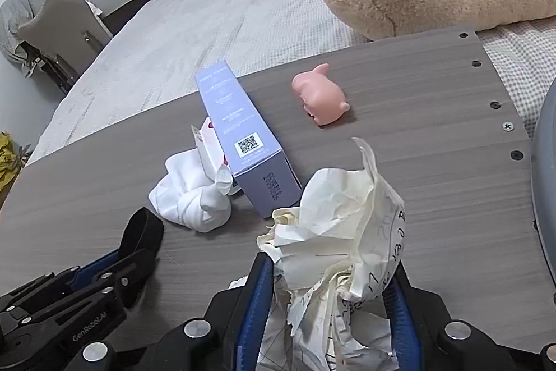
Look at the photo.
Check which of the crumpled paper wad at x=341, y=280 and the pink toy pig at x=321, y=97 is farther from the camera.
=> That's the pink toy pig.
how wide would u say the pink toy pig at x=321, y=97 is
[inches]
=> That'd be about 1.2 inches.
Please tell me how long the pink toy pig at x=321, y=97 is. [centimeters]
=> Estimated 4.3 centimeters.
